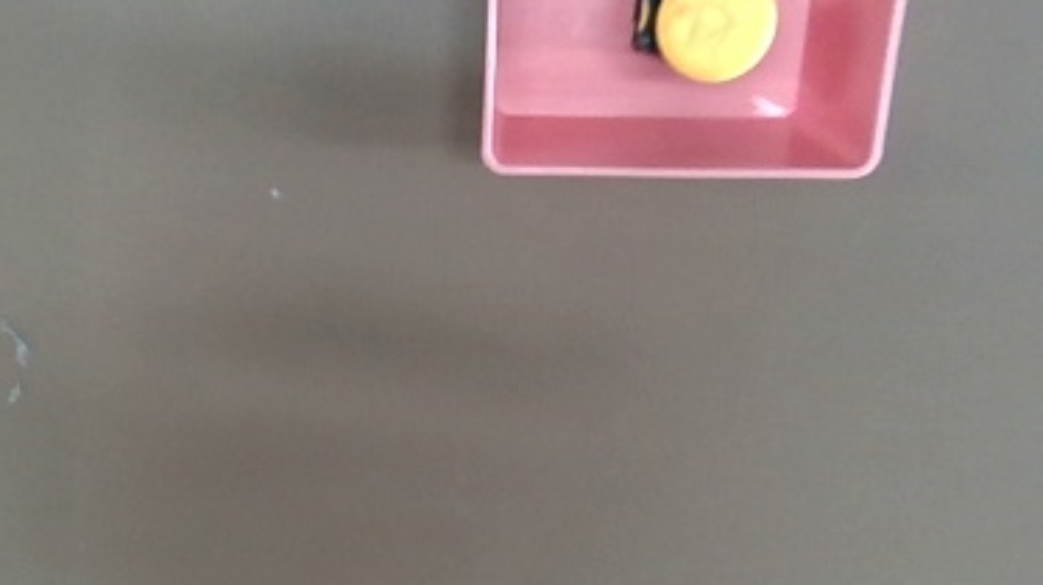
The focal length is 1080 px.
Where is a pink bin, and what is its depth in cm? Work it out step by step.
Position in the image: (684, 143)
Opposite edges: (489, 15), (902, 15)
Size in the image = 902 - 489 = 413 px
Physical size ≈ 15.4 cm
Depth = focal length · physical size / size in the image = 1080 · 15.4 / 413 = 40.3 cm
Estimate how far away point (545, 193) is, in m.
0.469
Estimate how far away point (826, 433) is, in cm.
50.7
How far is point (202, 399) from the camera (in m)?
0.508
